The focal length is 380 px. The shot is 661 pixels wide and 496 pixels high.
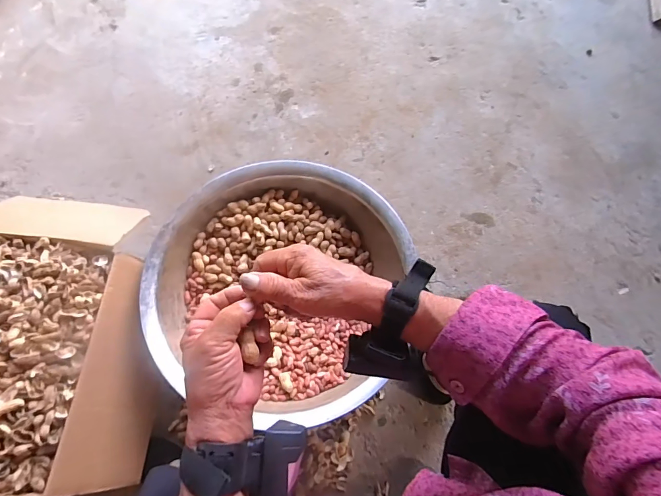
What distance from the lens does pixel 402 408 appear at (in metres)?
0.692

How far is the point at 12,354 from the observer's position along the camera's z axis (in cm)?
51.5

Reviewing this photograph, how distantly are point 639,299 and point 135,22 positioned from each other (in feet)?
4.069

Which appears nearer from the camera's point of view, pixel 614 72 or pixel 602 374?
pixel 602 374

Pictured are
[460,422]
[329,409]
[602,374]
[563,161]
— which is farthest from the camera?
[563,161]

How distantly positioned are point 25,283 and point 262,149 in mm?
485

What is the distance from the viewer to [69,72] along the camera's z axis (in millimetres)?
893

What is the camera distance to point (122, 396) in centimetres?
57.2

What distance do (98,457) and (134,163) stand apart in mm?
557

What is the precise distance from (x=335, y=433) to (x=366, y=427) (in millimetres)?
56

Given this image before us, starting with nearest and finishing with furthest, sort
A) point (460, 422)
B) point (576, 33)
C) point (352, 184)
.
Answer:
point (460, 422), point (352, 184), point (576, 33)

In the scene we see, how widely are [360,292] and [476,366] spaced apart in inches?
4.32

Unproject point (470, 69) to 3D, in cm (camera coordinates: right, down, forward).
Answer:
(33.4, -42.7, 91.5)

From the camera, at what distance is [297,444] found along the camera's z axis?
30.9cm

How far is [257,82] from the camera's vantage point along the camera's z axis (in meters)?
0.897

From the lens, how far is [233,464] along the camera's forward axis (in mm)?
290

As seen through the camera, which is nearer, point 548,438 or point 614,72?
point 548,438

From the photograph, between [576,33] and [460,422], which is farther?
[576,33]

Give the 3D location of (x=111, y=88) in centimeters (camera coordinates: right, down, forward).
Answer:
(-50.3, -36.6, 87.8)

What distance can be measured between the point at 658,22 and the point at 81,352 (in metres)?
1.335

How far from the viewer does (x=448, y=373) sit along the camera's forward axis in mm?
328

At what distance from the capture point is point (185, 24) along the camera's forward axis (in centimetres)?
92.2

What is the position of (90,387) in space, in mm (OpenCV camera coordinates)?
(-336, 196, 537)
